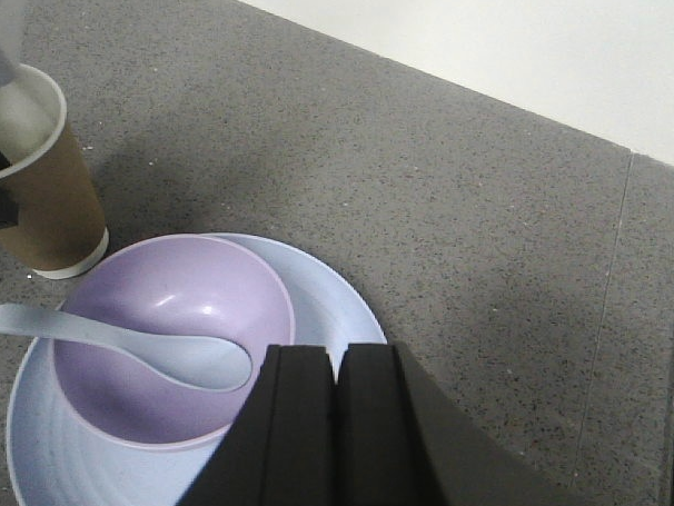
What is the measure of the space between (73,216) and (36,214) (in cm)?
2.5

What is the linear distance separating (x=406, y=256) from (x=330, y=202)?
3.12 inches

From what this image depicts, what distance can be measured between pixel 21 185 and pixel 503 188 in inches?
15.02

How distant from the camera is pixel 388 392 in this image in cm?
9.9

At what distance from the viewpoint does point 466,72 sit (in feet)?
1.873

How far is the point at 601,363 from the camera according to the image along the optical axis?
40.6cm

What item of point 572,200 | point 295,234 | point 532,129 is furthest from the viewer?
point 532,129

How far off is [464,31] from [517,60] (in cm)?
5.9

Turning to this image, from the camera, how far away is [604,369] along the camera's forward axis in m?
0.403

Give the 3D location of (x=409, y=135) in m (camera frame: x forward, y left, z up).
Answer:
(0.529, -0.071, 0.114)

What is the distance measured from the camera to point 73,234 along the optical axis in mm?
350

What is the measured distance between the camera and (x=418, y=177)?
0.496 meters

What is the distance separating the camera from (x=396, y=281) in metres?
0.423

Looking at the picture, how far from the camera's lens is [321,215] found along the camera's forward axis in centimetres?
45.5

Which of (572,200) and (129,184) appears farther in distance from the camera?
(572,200)

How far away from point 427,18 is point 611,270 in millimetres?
298

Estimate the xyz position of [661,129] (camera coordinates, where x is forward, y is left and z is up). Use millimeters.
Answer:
(528, -310, 119)

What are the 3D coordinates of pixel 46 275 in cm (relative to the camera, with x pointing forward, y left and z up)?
(38.4, 20.1, -1.5)

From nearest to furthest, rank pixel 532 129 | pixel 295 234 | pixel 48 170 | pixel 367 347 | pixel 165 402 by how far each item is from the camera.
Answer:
pixel 367 347, pixel 48 170, pixel 165 402, pixel 295 234, pixel 532 129

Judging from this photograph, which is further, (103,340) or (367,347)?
(103,340)

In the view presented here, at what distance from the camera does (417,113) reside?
1.801ft

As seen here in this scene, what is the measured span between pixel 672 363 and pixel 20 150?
18.55 inches
